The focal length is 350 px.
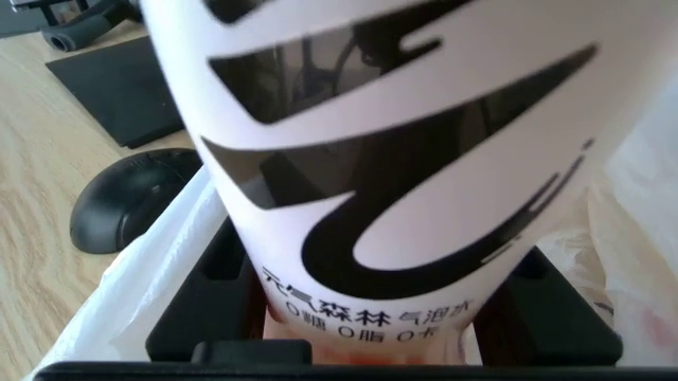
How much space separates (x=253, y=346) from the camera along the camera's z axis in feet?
0.213

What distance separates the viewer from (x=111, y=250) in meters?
0.192

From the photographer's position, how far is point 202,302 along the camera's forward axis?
0.250 feet

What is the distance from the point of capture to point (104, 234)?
18.8cm

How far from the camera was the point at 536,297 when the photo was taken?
7.7 centimetres

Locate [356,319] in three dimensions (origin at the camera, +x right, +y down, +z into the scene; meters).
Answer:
(0.004, 0.025, 0.066)

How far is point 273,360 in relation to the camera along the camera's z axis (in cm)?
6.3

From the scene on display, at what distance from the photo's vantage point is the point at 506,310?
3.05 inches

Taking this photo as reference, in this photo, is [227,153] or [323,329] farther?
[323,329]

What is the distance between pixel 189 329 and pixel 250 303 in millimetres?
14

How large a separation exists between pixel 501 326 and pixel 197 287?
0.232 feet

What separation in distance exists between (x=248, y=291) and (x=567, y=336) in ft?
0.224

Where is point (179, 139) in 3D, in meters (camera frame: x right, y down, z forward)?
(-0.118, -0.039, 0.259)

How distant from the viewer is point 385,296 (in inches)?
2.36

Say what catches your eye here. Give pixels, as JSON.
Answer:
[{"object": "bottle", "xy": [392, 159]}, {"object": "bag", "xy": [122, 291]}]

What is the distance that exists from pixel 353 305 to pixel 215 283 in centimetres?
3.6
